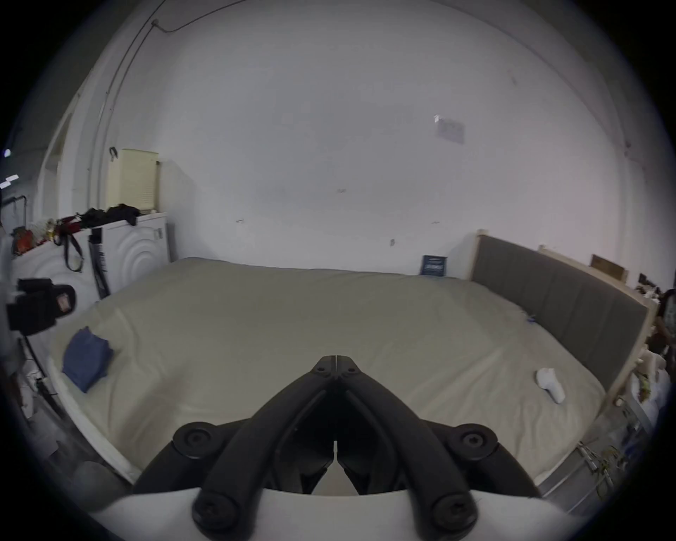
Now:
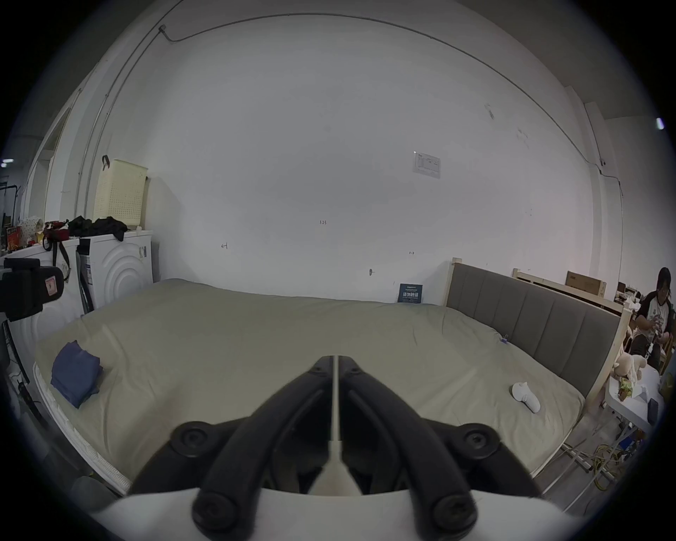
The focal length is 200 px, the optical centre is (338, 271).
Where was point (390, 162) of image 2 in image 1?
[409, 128]
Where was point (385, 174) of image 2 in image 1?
[404, 139]
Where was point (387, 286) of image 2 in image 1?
[410, 258]
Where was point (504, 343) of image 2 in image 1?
[531, 324]
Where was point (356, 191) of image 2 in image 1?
[374, 157]
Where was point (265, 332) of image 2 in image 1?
[280, 306]
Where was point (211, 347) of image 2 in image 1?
[223, 323]
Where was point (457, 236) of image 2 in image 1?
[483, 206]
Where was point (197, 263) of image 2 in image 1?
[214, 241]
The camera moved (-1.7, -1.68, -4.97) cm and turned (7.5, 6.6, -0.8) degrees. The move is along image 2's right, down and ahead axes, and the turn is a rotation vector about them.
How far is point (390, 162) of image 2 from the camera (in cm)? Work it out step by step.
Match in image 1: (409, 128)
Lens distortion: too large to triangulate
Depth ≈ 117.2 cm
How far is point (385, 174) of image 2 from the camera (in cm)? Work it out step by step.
Match in image 1: (404, 139)
Lens distortion: too large to triangulate
Depth ≈ 118.5 cm
